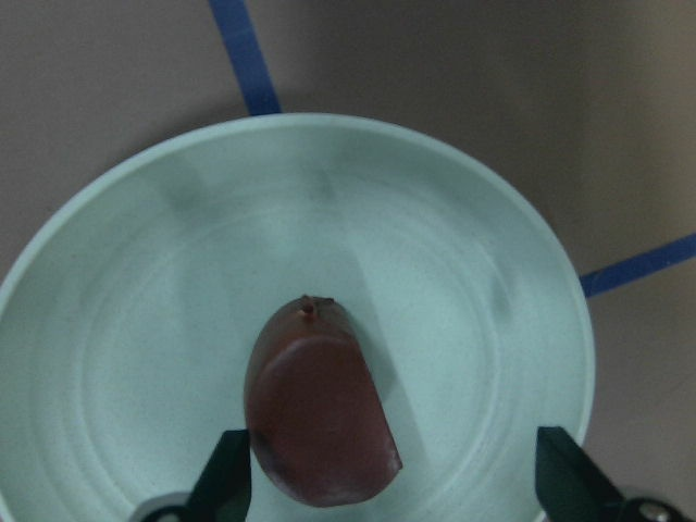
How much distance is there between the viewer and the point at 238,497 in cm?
13.3

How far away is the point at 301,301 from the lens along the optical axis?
6.33 inches

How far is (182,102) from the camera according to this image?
0.502 ft

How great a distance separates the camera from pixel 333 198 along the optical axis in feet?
0.538

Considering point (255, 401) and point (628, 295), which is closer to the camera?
point (255, 401)

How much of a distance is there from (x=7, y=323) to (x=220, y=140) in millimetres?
79

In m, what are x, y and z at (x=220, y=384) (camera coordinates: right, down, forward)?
(-0.047, 0.044, 0.178)

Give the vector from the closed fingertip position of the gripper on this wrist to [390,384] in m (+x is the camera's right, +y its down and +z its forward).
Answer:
(0.003, -0.011, 0.030)

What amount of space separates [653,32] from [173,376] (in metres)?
0.202

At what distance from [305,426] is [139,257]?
2.91 inches

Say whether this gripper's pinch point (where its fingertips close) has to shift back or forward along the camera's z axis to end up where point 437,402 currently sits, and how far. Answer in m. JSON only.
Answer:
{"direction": "forward", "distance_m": 0.036}

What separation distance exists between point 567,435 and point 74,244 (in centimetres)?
14.7

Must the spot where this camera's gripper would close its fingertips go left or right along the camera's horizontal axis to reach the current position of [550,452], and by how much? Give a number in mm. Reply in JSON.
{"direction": "right", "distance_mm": 42}

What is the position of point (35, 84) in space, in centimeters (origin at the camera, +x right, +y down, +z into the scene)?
(-9.2, -5.1, 14.6)

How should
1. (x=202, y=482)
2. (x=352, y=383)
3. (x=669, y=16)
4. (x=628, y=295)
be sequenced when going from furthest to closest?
(x=628, y=295) > (x=669, y=16) > (x=352, y=383) > (x=202, y=482)

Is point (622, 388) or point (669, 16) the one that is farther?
point (622, 388)

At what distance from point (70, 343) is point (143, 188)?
61 millimetres

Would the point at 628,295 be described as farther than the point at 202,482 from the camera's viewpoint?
Yes

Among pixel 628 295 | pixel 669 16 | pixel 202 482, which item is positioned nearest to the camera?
pixel 202 482

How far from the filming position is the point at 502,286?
17.6 centimetres

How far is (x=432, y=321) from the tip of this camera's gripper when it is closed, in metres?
0.047

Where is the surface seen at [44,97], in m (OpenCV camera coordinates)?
(-0.091, -0.048, 0.147)

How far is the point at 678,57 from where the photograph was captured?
174mm

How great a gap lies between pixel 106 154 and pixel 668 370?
0.232 m

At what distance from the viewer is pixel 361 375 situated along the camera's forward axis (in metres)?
0.147

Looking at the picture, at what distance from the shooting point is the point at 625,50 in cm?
17.0

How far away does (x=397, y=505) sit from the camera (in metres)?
0.207
